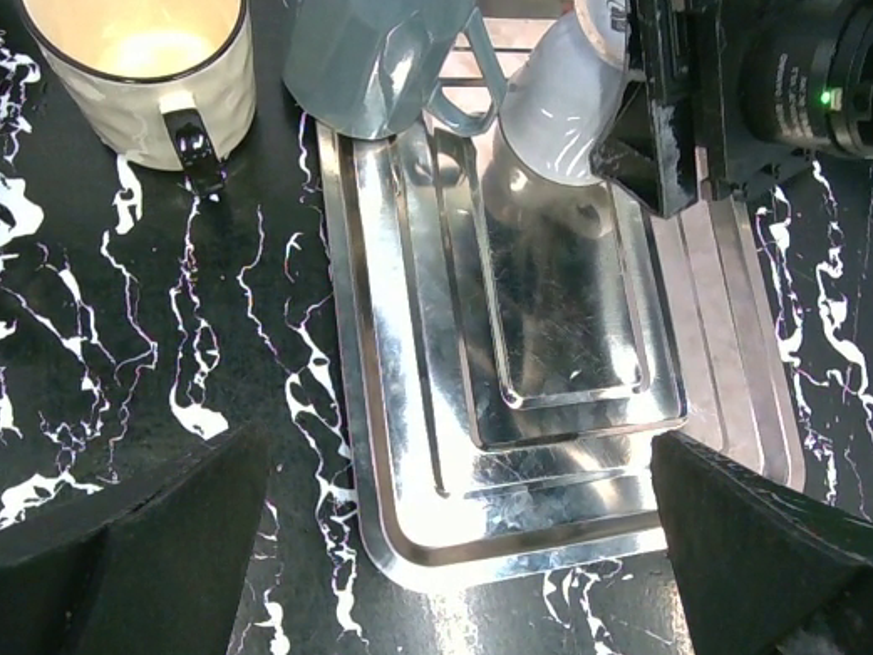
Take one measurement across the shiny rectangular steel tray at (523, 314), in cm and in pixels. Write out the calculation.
True size ≈ 21.7 cm
Edge pixels: (547, 182), (588, 560)
Size in the image = √((588 − 547)² + (560 − 182)²) = 380 px
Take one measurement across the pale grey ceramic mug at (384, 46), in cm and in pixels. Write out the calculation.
True size ≈ 10.1 cm
Edge pixels: (289, 46), (491, 46)
Size in the image = 491 − 289 = 202 px
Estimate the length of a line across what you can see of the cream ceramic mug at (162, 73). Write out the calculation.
True size ≈ 7.9 cm
Edge pixels: (57, 73), (253, 73)
Size in the image = 253 − 57 = 196 px
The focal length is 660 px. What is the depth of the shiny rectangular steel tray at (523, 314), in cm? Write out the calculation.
Distance from the camera = focal length × true size / size in the image = 660 × 21.7 / 380 = 37.7 cm
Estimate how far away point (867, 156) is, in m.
0.23
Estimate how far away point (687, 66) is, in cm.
25.7
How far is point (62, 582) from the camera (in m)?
0.07
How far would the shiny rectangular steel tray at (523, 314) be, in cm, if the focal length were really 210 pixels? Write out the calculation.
Distance from the camera = focal length × true size / size in the image = 210 × 21.7 / 380 = 12.0 cm
